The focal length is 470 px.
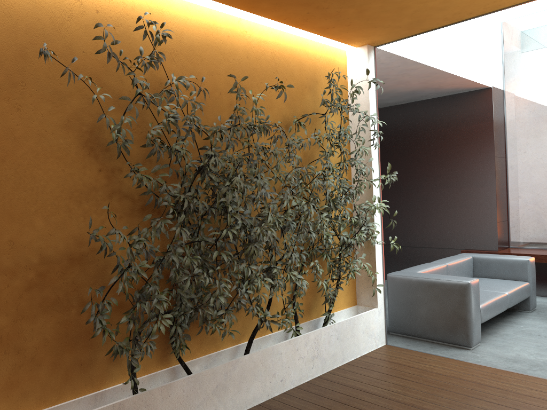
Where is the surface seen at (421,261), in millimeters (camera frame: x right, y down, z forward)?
(2435, 929, 7811)

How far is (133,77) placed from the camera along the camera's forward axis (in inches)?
123

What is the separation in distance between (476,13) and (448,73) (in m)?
2.12

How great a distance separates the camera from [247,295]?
10.8ft

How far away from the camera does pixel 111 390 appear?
2.96 m

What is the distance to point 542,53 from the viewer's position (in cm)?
683

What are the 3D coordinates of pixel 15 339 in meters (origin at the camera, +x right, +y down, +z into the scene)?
(-1.42, 0.74, 2.60)

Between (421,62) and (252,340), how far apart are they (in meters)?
3.71

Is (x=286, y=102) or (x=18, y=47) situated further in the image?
(x=286, y=102)

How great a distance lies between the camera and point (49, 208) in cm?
274

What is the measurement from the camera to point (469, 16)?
13.2 ft

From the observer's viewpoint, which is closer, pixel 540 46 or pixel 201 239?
pixel 201 239

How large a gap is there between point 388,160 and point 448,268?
2.89 meters

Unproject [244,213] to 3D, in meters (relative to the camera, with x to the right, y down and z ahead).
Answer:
(-0.21, 0.06, 3.39)

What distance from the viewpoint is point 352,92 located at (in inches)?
172

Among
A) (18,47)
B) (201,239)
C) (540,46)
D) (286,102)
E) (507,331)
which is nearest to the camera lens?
(18,47)

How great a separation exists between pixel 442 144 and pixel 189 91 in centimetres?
517

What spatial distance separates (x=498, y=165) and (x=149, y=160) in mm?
5632

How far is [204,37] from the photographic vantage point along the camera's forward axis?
3548 mm

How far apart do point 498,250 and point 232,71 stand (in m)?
5.16

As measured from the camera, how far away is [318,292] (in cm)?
443

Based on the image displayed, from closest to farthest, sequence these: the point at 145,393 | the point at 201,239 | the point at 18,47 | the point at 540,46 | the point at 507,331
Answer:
the point at 18,47 < the point at 145,393 < the point at 201,239 < the point at 507,331 < the point at 540,46

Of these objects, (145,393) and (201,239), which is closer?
(145,393)
